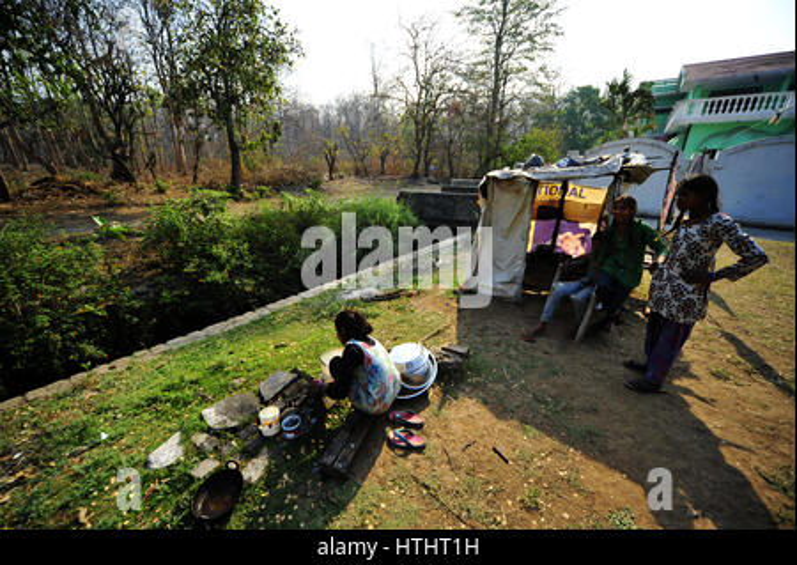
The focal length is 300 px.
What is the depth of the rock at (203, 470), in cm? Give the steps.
Endpoints: (193, 476), (216, 459)
True size ≈ 22.6 cm
Size in the image = √((216 - 193)² + (476 - 459)²) = 29 px
Distance = focal length · true size / size in the image = 300 · 22.6 / 29 = 233.8 cm
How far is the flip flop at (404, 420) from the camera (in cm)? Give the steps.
Endpoints: (387, 416), (425, 422)
True size ≈ 34.9 cm
Size in the image = √((425 - 387)² + (422 - 416)²) = 38 px
Distance = focal length · true size / size in the image = 300 · 34.9 / 38 = 275.5 cm
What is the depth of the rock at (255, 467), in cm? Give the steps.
Endpoints: (268, 455), (244, 480)
True size ≈ 26.9 cm
Size in the image = √((268 - 244)² + (480 - 455)²) = 35 px
Distance = focal length · true size / size in the image = 300 · 26.9 / 35 = 230.6 cm
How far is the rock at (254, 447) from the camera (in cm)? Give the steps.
Endpoints: (241, 456), (263, 436)
True size ≈ 24.2 cm
Size in the image = √((263 - 241)² + (456 - 436)²) = 30 px
Distance = focal length · true size / size in the image = 300 · 24.2 / 30 = 242.0 cm
